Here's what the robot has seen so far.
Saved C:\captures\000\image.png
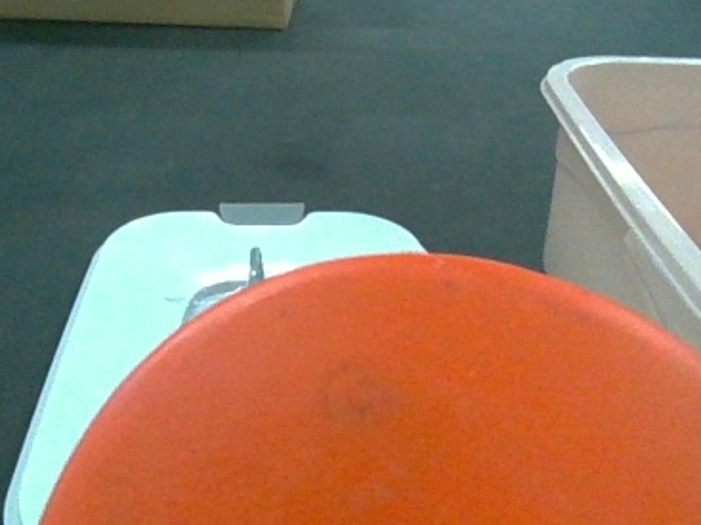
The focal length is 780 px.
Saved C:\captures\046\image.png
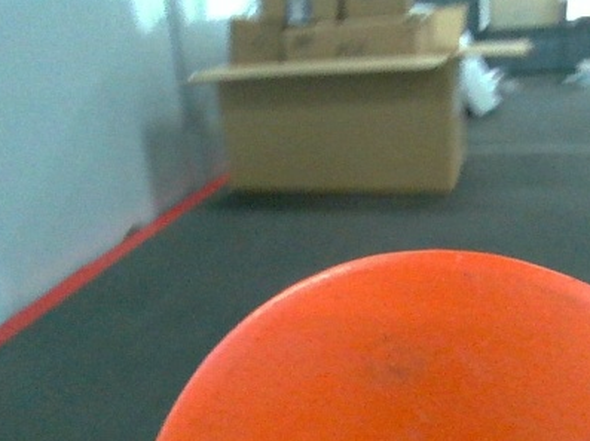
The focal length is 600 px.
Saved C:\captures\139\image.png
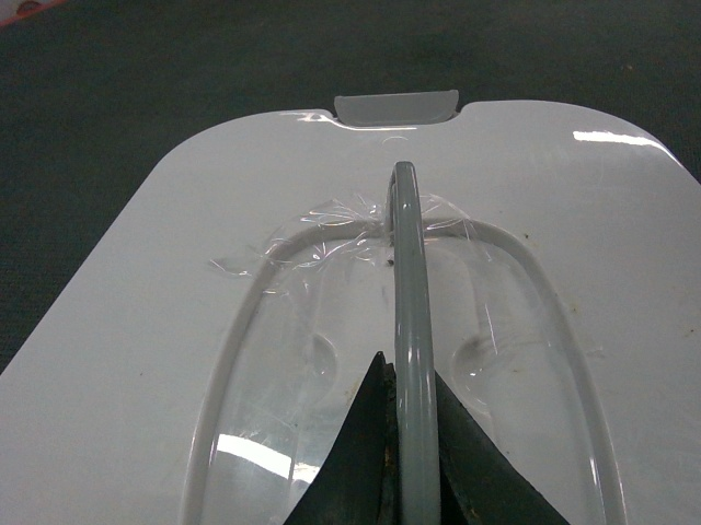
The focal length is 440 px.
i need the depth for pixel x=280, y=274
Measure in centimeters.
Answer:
roughly 14.7 cm
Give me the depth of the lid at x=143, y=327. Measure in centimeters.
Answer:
roughly 13.8 cm
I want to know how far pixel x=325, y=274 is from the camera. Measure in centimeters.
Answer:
roughly 14.4 cm
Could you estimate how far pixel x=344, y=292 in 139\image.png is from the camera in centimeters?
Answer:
roughly 13.9 cm
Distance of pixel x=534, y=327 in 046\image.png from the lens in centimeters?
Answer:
roughly 6.8 cm
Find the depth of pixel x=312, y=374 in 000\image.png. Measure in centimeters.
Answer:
roughly 7.6 cm
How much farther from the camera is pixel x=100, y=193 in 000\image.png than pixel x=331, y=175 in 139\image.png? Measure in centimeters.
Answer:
46.4 cm
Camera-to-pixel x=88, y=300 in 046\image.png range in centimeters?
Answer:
roughly 83.4 cm
